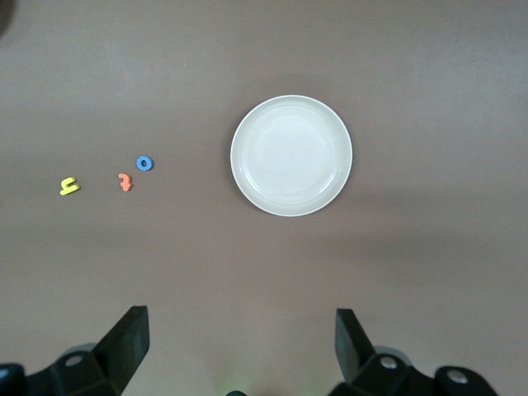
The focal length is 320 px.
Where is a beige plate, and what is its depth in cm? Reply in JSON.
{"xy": [292, 157], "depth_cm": 54.4}
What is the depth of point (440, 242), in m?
0.581
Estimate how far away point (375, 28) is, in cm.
49.8
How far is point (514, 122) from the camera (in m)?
0.530
